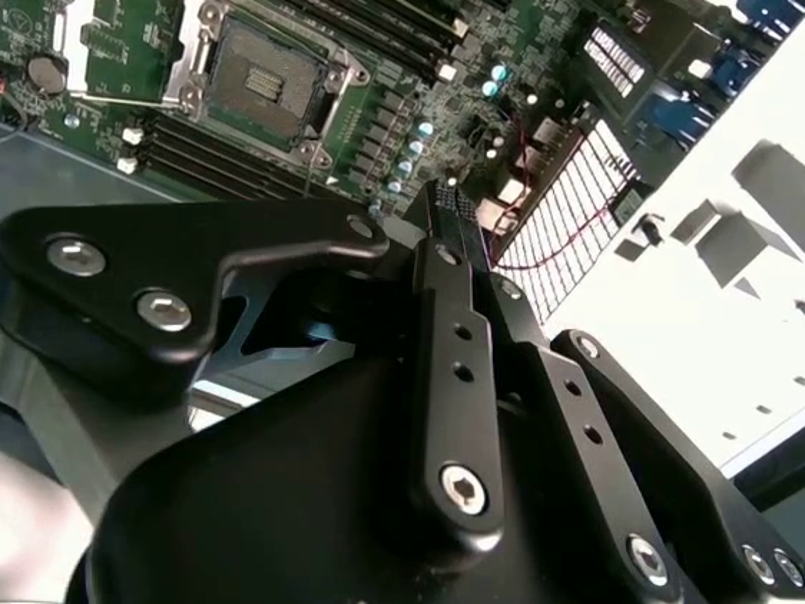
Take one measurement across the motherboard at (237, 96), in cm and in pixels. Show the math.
Real size ≈ 32.0 cm
Opposite edges: (10, 96), (559, 96)
Size in the image = 559 - 10 = 549 px
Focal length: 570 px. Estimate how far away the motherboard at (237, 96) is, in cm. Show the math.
Distance from the camera = focal length * real size / size in the image = 570 * 32.0 / 549 = 33.2 cm
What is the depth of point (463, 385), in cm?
8.5
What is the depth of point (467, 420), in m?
0.079
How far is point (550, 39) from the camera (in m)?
0.299
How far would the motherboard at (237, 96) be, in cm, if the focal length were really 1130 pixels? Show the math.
Distance from the camera = focal length * real size / size in the image = 1130 * 32.0 / 549 = 65.9 cm
